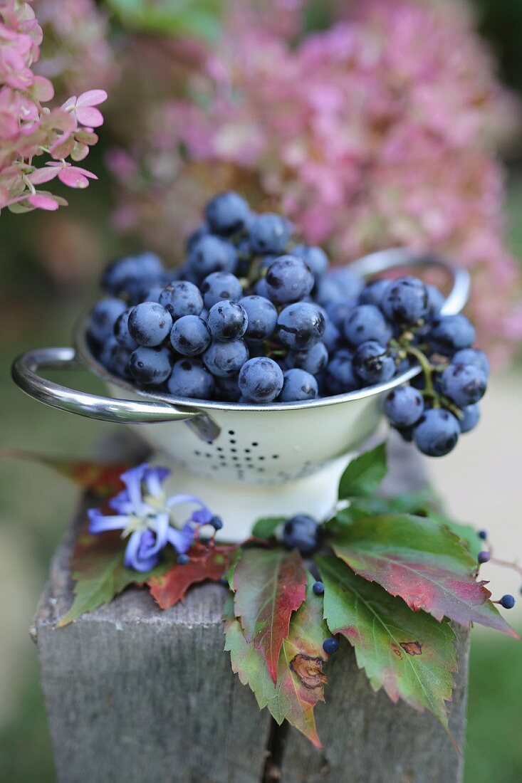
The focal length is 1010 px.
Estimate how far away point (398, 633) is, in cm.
37.7
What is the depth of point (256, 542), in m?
0.432
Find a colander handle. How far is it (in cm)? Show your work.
Pixel: (85, 399)
Opposite edges: (13, 366), (194, 418)
Size in the image = sqrt((194 - 13)^2 + (418 - 366)^2) = 188 px
True size ≈ 7.0 cm
Depth = focal length * true size / size in the image = 1010 * 7.0 / 188 = 37.6 cm
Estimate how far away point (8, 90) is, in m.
0.337
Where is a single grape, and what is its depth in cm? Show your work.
Pixel: (436, 432)
Opposite edges: (428, 455), (444, 410)
Size in the image = sqrt((444 - 428)^2 + (455 - 410)^2) = 48 px
True size ≈ 1.9 cm
Depth = focal length * true size / size in the image = 1010 * 1.9 / 48 = 40.0 cm
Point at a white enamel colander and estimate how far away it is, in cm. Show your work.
Pixel: (241, 433)
Opposite edges: (31, 396), (417, 370)
Size in the image = sqrt((417 - 31)^2 + (396 - 370)^2) = 387 px
True size ≈ 15.6 cm
Depth = focal length * true size / size in the image = 1010 * 15.6 / 387 = 40.7 cm
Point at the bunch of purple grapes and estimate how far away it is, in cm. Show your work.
Pixel: (286, 329)
Opposite edges: (104, 286), (487, 374)
Size in the image = sqrt((487 - 104)^2 + (374 - 286)^2) = 393 px
True size ≈ 15.5 cm
Depth = focal length * true size / size in the image = 1010 * 15.5 / 393 = 39.8 cm
